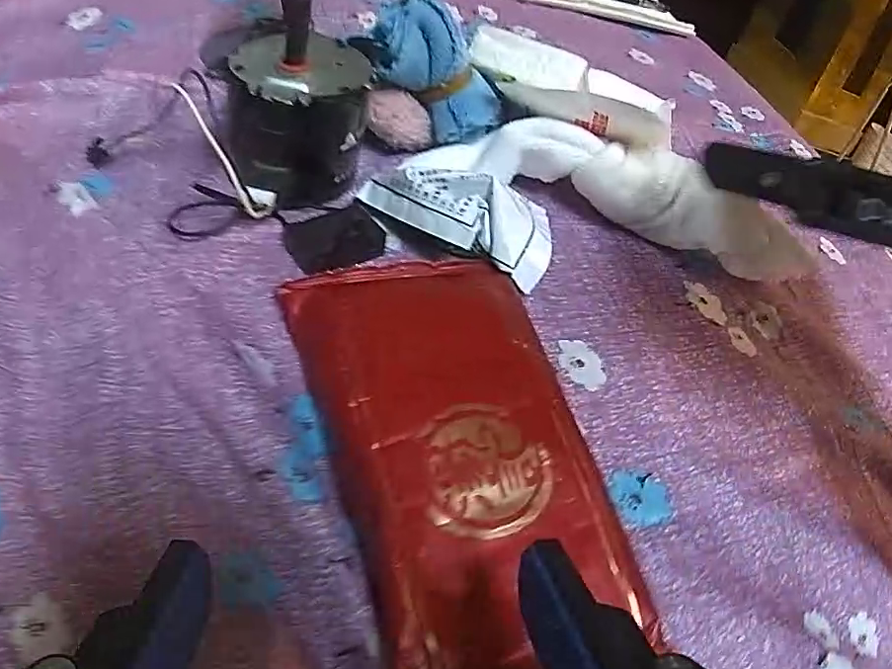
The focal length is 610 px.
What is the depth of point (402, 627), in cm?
14.3
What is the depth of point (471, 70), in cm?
23.7
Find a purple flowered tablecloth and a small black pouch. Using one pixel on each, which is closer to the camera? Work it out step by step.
Purple flowered tablecloth: pixel (119, 359), depth ≈ 18.5 cm
Small black pouch: pixel (333, 235), depth ≈ 22.2 cm
Compare the depths: 18.5 < 22.2
Closer: purple flowered tablecloth
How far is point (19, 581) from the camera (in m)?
0.143
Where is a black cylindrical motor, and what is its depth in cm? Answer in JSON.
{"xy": [296, 126], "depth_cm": 20.6}
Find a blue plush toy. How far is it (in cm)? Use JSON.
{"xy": [430, 47], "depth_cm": 22.5}
